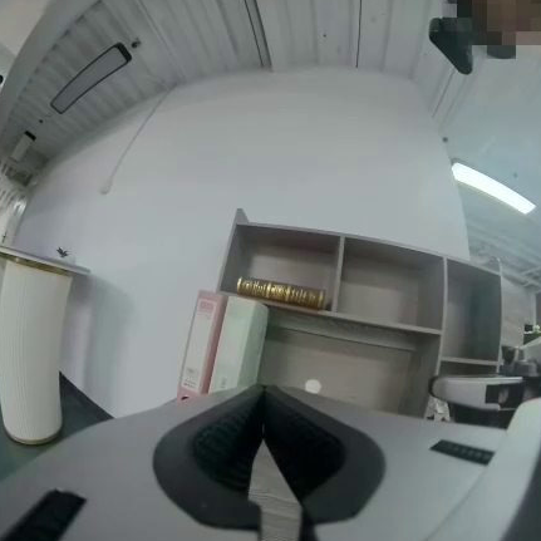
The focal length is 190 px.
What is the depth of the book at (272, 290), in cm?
46.0
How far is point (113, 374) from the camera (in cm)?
71.9
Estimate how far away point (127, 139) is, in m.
1.065
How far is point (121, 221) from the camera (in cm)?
86.4
